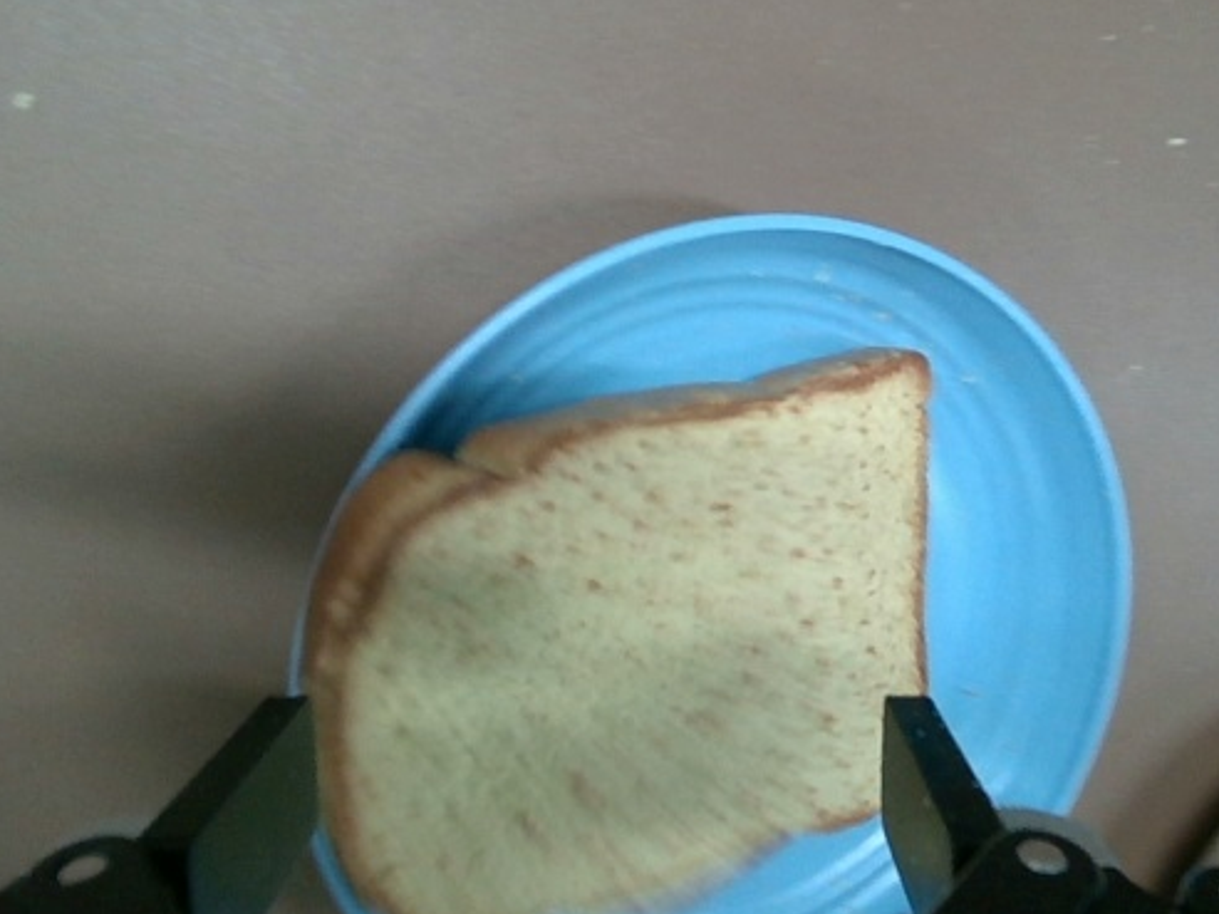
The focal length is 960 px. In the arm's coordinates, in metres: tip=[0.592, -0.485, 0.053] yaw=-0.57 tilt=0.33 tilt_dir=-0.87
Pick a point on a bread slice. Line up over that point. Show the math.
Bread slice: pixel (613, 640)
Spot straight below the gripper: (572, 656)
Error right in the picture ≈ 0.008 m
Error up in the picture ≈ 0.003 m
Picture right, in the arm's axes = (cos(yaw), sin(yaw)) = (cos(-0.57), sin(-0.57)) = (0.842, -0.540)
Picture up, in the arm's axes = (-sin(yaw), cos(yaw)) = (0.540, 0.842)
Move = error right × picture right + error up × picture up = 0.008 × (0.842, -0.540) + 0.003 × (0.540, 0.842) = (0.008, -0.002) m
Target = tip + move = (0.592, -0.485) + (0.008, -0.002) = (0.600, -0.487) m
Distance to move = √(0.008² + (-0.002)²) = 0.008 m
Lined up already (within 0.02 m)? 0.008 < 0.02, so yes
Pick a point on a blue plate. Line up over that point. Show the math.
Blue plate: pixel (729, 298)
Spot straight below the gripper: (572, 656)
Error right in the picture ≈ 0.044 m
Error up in the picture ≈ 0.064 m
Picture right, in the arm's axes = (cos(yaw), sin(yaw)) = (cos(-0.57), sin(-0.57)) = (0.842, -0.540)
Picture up, in the arm's axes = (-sin(yaw), cos(yaw)) = (0.540, 0.842)
Move = error right × picture right + error up × picture up = 0.044 × (0.842, -0.540) + 0.064 × (0.540, 0.842) = (0.072, 0.030) m
Target = tip + move = (0.592, -0.485) + (0.072, 0.030) = (0.664, -0.455) m
Distance to move = √(0.072² + 0.030²) = 0.078 m
Lined up already (within 0.02 m)? 0.078 ≥ 0.02, so no
